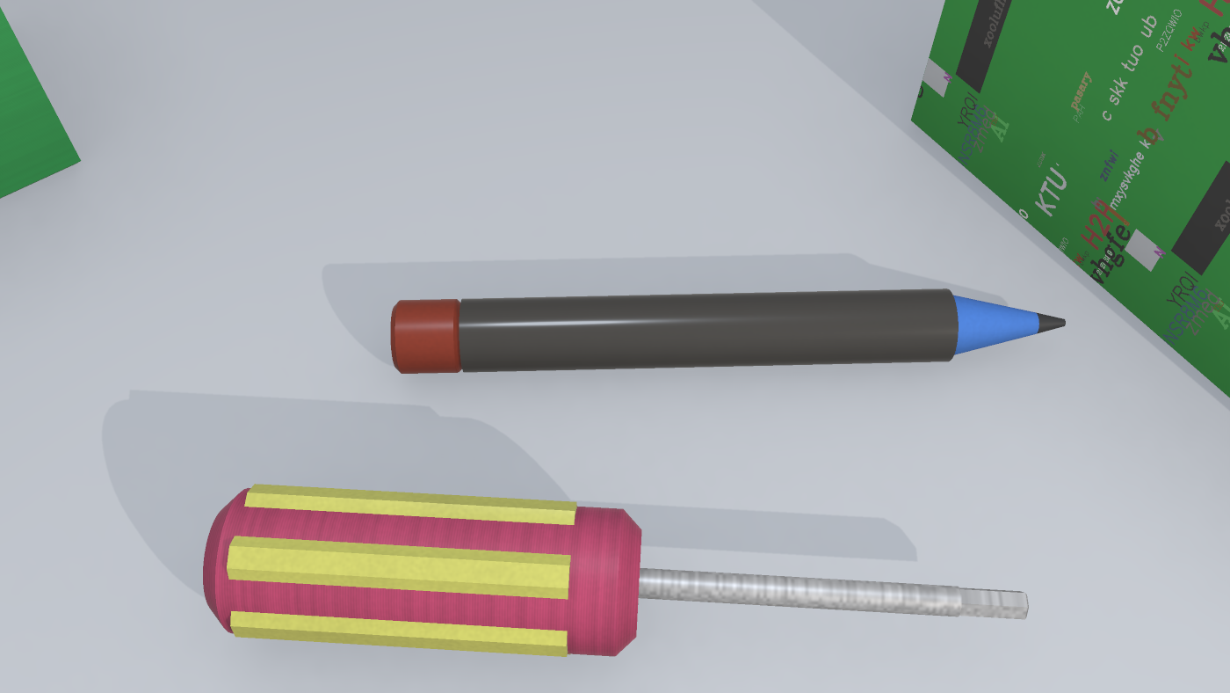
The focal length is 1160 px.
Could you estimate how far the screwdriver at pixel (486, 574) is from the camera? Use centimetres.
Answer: 16.5 centimeters
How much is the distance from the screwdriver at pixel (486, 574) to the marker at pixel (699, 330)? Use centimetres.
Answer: 6.2 centimeters
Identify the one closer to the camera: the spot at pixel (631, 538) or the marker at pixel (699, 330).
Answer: the spot at pixel (631, 538)
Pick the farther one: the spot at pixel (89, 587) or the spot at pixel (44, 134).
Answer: the spot at pixel (44, 134)
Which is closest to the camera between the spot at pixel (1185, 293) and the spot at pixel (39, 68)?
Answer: the spot at pixel (1185, 293)
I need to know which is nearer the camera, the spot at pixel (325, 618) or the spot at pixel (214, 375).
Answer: the spot at pixel (325, 618)
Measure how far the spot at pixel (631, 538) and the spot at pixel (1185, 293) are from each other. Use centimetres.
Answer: 11.2 centimeters
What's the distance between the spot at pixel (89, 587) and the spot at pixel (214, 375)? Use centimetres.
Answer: 4.3 centimeters
